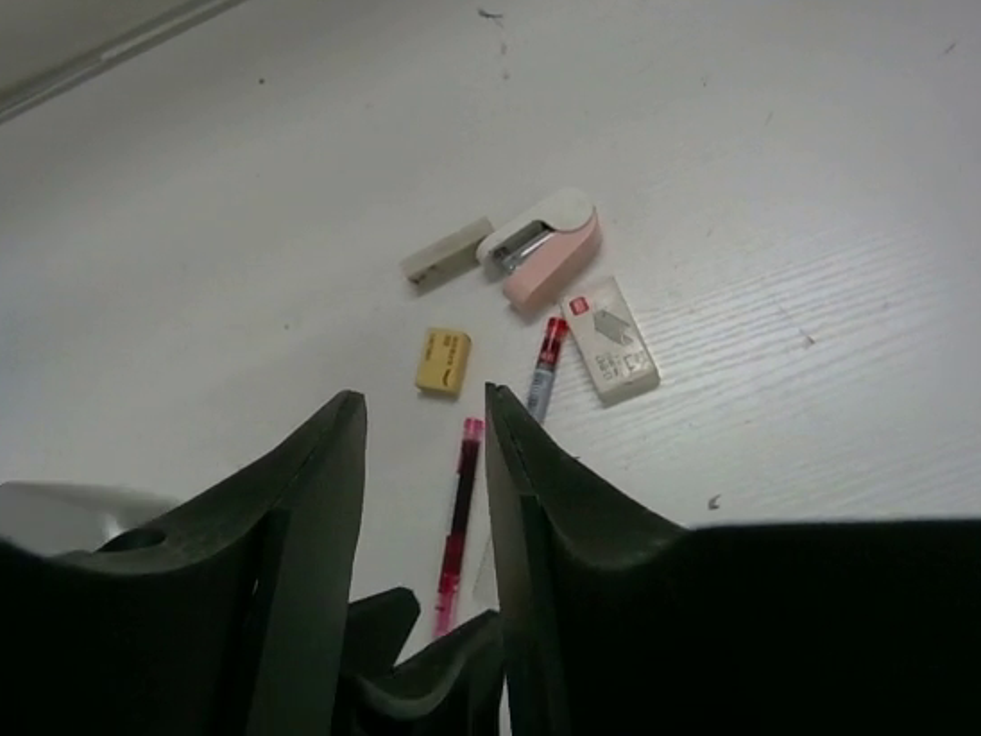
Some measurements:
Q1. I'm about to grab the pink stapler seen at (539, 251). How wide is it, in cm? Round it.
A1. 6 cm

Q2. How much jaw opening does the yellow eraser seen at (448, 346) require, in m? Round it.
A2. 0.02 m

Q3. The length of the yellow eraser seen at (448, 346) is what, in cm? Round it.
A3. 3 cm

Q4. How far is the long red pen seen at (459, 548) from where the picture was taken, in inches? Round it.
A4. 13 in

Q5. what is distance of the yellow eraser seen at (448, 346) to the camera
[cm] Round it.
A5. 37 cm

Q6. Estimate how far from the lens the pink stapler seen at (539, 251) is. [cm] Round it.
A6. 36 cm

